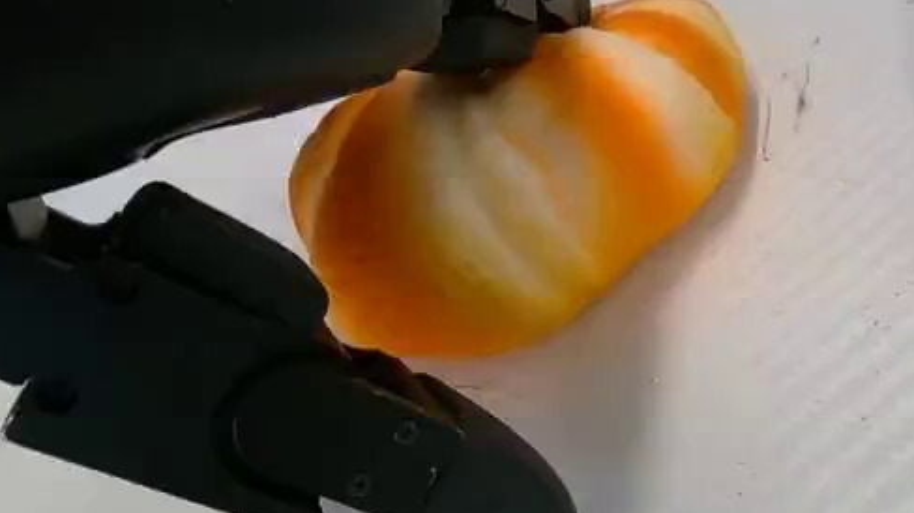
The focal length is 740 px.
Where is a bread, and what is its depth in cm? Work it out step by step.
Location: (527, 173)
Edges: (498, 76), (579, 315)
Size in the image = √((579 − 498)² + (315 − 76)²) = 252 px
True size ≈ 5.1 cm
Distance from the camera = focal length × true size / size in the image = 740 × 5.1 / 252 = 15.0 cm
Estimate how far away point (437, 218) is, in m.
0.142
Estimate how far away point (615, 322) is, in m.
0.155
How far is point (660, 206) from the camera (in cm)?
14.7
